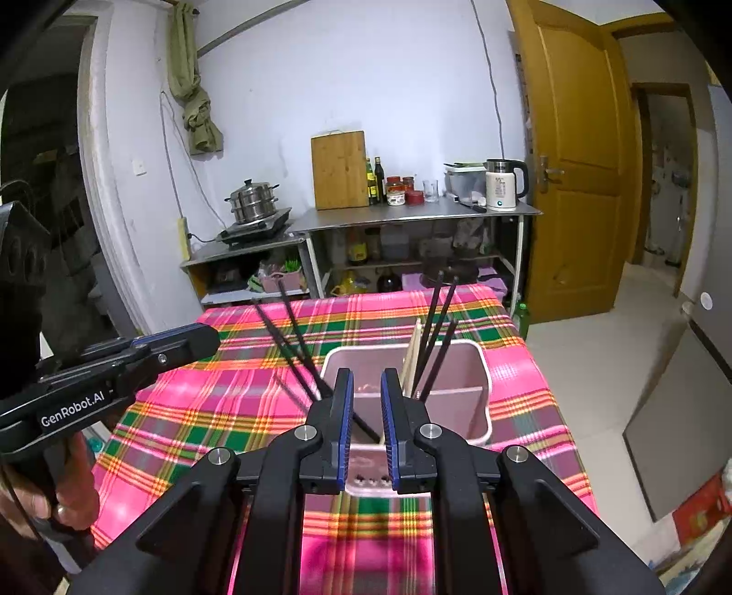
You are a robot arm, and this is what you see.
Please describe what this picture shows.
The picture shows a kitchen in which black gripper jaws are positioned before a pale pink container and several dark and light sticks on a table with a plaid cloth, with a counter of kitchen items and an open door behind.
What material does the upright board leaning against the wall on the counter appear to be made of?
The board appears to be made of wood.
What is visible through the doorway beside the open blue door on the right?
The open door on the right is not blue but yellowish brown.
Determine whether the steel counter at (412, 213) is positioned at a distance of less than 0.79 meters from the camera.
No.
